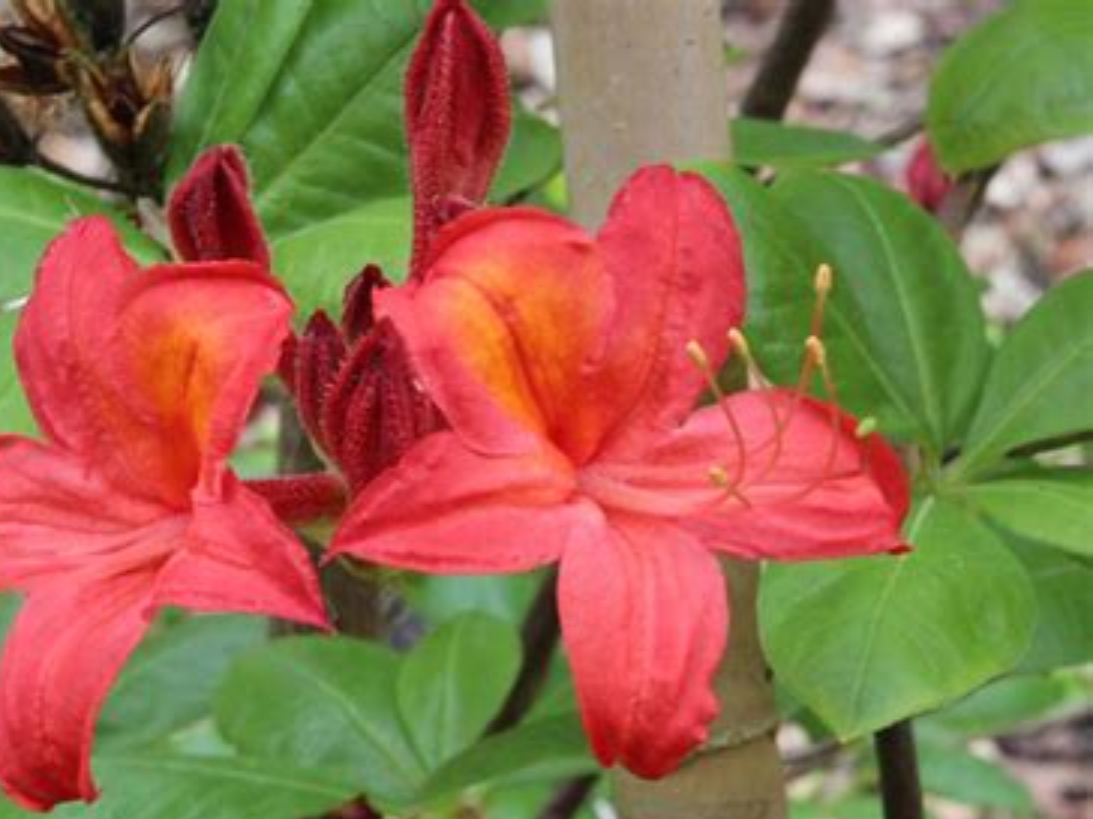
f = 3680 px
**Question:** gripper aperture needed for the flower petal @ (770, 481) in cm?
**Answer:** 1.7

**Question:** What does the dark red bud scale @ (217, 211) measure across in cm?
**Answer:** 0.9

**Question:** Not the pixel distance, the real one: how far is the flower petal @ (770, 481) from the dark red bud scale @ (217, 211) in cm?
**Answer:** 6.6

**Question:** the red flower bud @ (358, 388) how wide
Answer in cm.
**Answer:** 1.3

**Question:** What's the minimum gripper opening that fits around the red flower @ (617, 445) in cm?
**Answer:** 5.5

